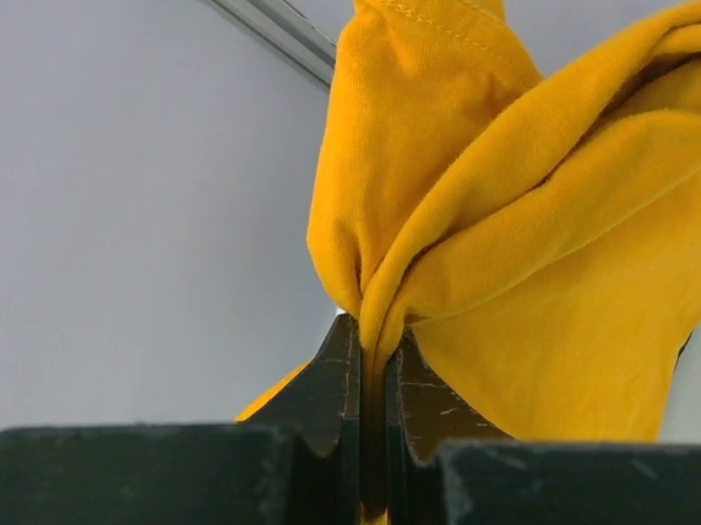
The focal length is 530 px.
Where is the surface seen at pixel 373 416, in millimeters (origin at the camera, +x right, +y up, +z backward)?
(4, -26, -89)

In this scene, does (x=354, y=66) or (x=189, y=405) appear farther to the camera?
(x=189, y=405)

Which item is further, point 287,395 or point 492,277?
point 492,277

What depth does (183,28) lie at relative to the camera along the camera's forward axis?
414 mm

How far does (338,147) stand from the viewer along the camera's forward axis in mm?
120

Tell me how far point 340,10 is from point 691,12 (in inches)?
13.97

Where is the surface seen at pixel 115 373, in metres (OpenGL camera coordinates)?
(-0.184, -0.088, -0.422)

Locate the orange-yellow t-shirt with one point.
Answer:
(532, 215)

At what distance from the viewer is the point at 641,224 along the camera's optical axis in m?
0.146

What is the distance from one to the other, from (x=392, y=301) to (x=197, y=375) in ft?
1.322

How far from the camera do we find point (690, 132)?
12.5 cm

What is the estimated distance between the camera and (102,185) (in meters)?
0.390

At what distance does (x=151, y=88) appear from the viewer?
404 millimetres

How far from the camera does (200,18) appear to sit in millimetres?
423

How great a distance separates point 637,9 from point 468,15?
275 mm

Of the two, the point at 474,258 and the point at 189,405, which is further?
the point at 189,405

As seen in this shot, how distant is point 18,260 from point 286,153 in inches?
9.57

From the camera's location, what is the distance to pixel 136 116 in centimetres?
39.9
